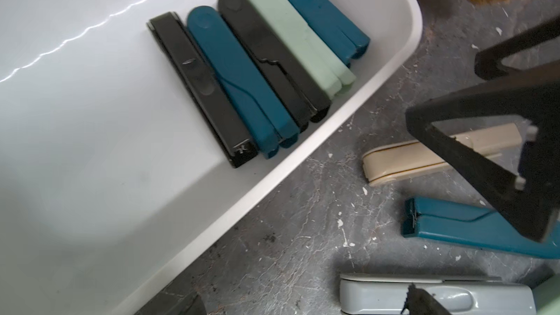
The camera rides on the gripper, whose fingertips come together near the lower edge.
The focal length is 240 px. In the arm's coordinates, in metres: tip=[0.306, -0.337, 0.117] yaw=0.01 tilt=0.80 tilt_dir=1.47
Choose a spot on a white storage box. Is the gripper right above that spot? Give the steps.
White storage box: at (108, 190)
Where the gripper would land: (294, 285)
Error right in the picture ≈ -0.150 m
Error up in the picture ≈ 0.068 m
Picture right, in the arm's axes = (cos(yaw), sin(yaw)) = (cos(0.01), sin(0.01)) = (1.000, 0.010)
Picture up, in the arm's axes = (-sin(yaw), cos(yaw)) = (-0.010, 1.000)
Move = error right · picture right + error up · picture up = -0.150 · (1.000, 0.010) + 0.068 · (-0.010, 1.000) = (-0.151, 0.067) m
New position = tip + move = (0.306, -0.337) + (-0.151, 0.067) = (0.155, -0.270) m
Length of the move = √((-0.151)² + 0.067²) = 0.165 m
Lined up (within 0.02 m)? 0.165 ≥ 0.02, so no
